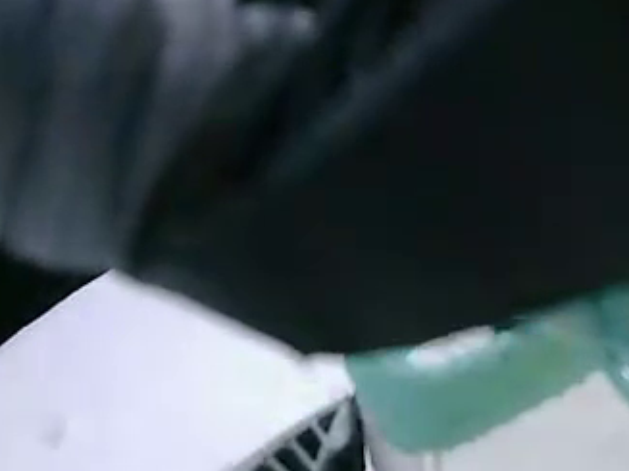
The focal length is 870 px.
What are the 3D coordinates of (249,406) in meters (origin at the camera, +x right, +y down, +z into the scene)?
(-0.032, 0.084, 0.430)

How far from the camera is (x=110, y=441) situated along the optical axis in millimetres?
441

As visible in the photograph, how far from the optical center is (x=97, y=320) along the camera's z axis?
528 millimetres

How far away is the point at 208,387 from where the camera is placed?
452 mm

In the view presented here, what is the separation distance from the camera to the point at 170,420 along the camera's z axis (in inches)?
17.32

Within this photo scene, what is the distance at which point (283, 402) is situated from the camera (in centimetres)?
42.5

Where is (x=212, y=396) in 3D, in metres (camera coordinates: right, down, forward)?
(-0.051, 0.082, 0.445)

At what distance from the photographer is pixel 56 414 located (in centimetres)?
47.0

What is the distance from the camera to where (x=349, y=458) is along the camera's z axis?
4.70 inches

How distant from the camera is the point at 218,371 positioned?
18.09 inches

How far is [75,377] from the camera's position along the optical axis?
0.491 metres

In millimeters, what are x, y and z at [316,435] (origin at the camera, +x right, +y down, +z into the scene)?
(0, 28, 120)
